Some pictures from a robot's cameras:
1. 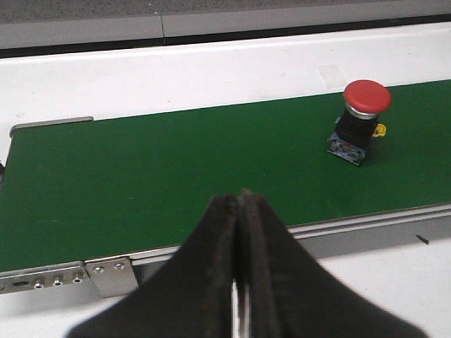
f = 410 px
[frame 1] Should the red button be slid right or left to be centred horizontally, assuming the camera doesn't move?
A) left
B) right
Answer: A
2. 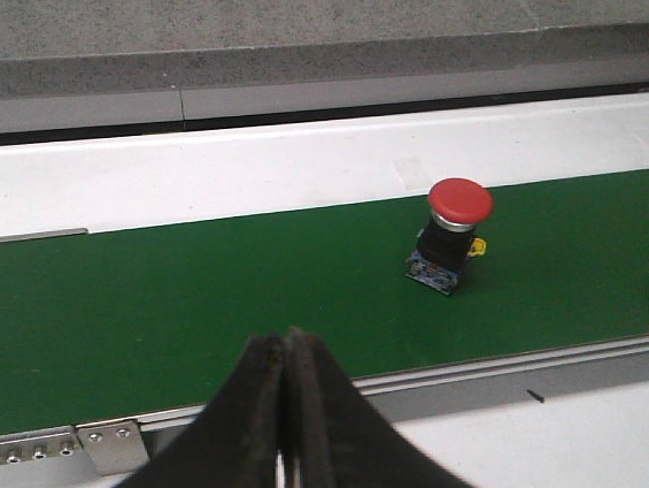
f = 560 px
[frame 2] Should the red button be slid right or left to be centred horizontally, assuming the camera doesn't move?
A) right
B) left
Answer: B
